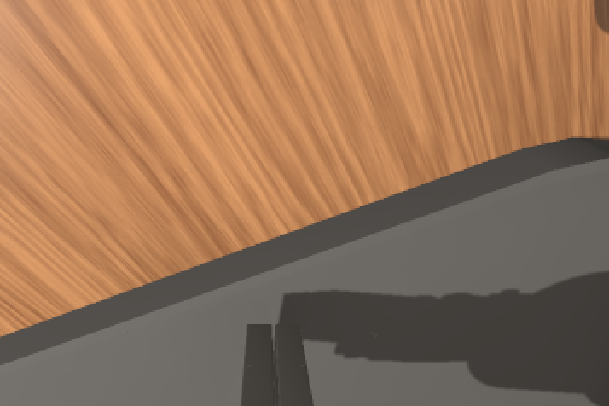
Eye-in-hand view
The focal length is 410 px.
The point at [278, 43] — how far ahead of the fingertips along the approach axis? approximately 2.4 cm
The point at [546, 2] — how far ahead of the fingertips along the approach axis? approximately 3.1 cm
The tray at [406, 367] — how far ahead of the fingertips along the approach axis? approximately 1.5 cm
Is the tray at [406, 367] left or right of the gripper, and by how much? 5.2 cm right
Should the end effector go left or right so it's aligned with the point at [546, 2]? right
